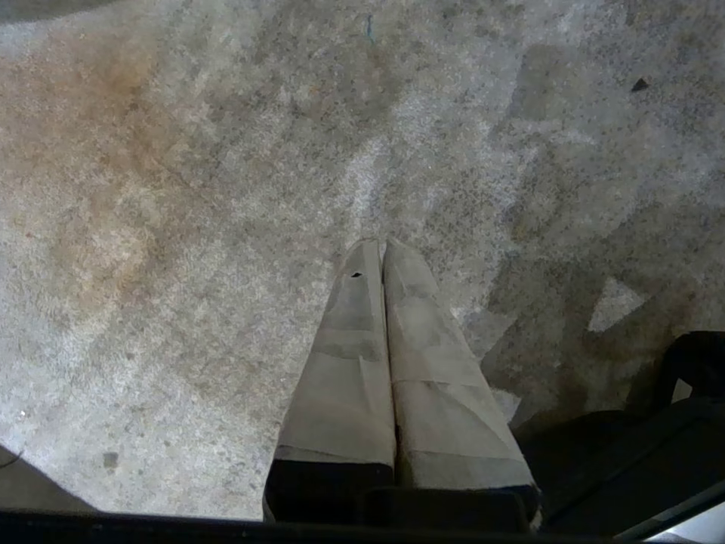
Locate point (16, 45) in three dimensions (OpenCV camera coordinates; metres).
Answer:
(-0.330, -0.216, 0.447)

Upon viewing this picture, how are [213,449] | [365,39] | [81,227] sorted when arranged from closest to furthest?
[365,39], [81,227], [213,449]

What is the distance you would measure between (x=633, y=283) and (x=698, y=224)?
79mm

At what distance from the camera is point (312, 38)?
0.447 metres

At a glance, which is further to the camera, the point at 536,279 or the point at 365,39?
the point at 536,279

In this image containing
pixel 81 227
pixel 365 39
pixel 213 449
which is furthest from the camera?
pixel 213 449

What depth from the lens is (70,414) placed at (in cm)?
53.8

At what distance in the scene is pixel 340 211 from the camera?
484 millimetres

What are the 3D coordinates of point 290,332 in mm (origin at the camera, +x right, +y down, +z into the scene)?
(-77, 64, 514)

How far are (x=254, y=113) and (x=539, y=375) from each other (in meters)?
0.394

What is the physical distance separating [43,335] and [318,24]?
0.435 metres

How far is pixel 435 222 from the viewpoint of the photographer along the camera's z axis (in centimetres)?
48.7

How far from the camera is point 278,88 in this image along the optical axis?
457 mm

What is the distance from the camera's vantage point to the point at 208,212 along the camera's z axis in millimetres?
483

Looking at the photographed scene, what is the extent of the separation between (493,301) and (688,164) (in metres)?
0.218

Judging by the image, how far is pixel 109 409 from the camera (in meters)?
0.536

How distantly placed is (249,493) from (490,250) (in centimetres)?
38.6

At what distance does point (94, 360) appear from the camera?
52.2cm

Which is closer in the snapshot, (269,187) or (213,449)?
(269,187)

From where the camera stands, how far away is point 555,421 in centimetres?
53.7

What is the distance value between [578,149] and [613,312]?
168 mm

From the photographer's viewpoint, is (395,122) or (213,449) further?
(213,449)

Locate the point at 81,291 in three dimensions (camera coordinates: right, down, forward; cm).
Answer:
(-30.1, 2.1, 50.4)
